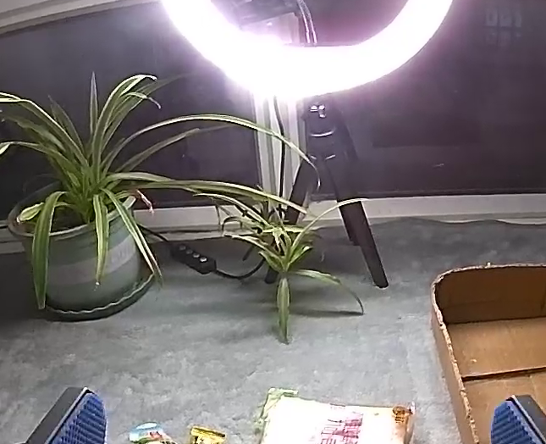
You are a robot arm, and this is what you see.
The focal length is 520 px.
the point at (40, 210) range from camera: 45.9 centimeters
estimated 3D distance, the point at (118, 283) to the point at (161, 38): 30.3 centimeters
which farther the point at (140, 349) or the point at (161, 38): the point at (161, 38)
